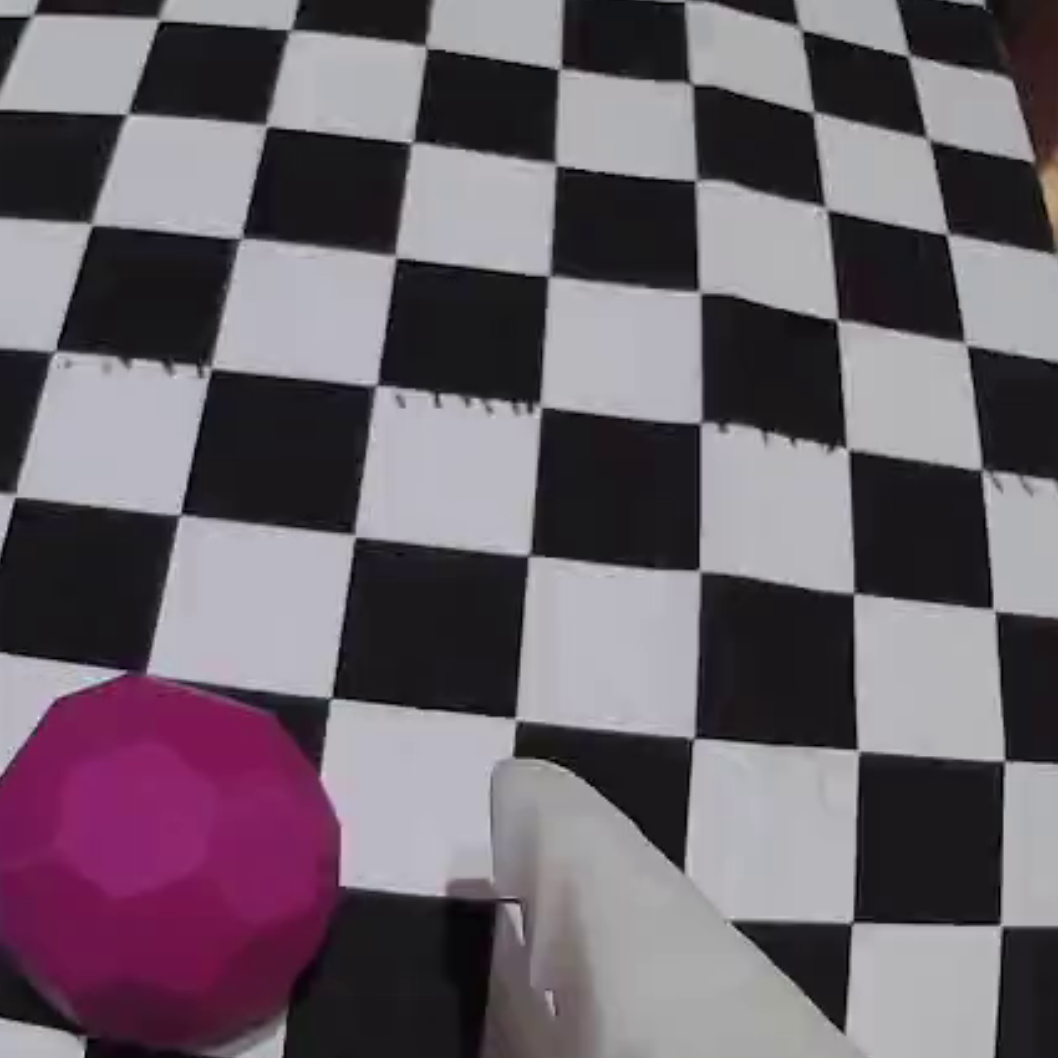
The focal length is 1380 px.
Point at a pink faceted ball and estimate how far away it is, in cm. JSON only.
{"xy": [158, 837], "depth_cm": 10.8}
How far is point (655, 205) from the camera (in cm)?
17.7
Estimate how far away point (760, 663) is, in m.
0.150
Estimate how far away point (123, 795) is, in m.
0.109
